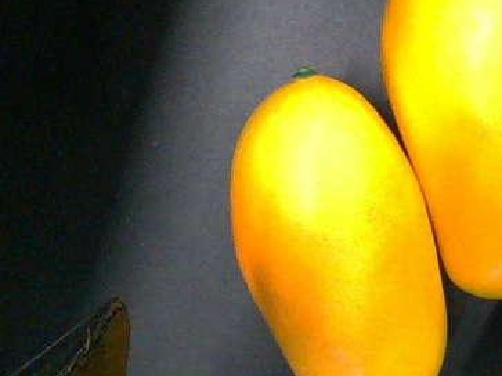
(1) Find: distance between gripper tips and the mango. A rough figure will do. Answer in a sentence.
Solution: The gap is 5 cm.
